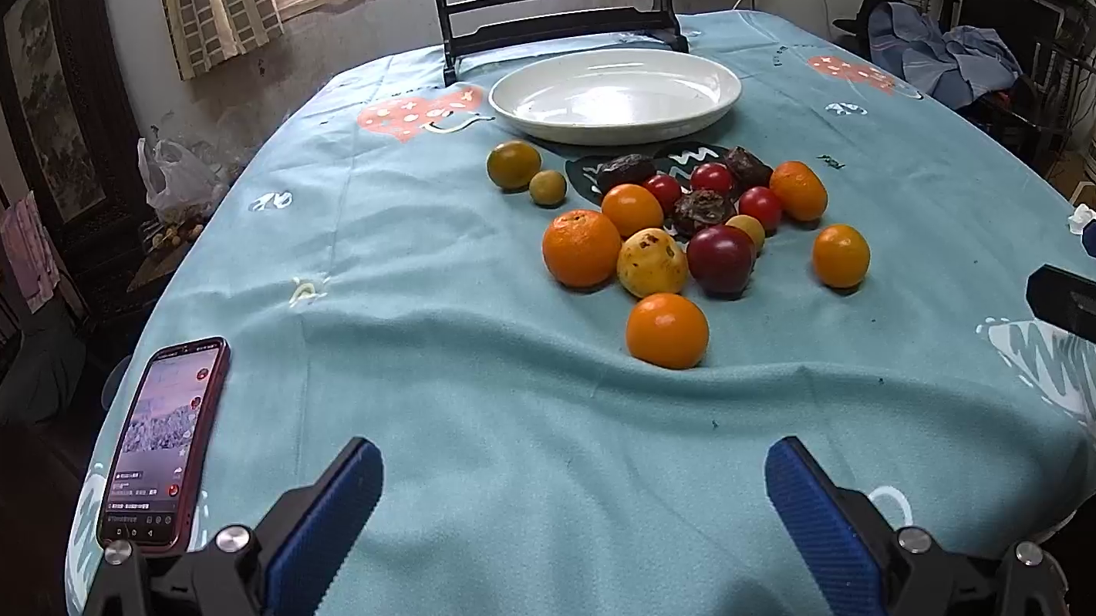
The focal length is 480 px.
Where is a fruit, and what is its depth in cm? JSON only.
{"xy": [669, 328], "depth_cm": 21.2}
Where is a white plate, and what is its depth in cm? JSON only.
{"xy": [604, 95], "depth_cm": 48.4}
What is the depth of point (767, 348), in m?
0.23
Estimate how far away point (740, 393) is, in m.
0.20
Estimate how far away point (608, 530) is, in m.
0.16
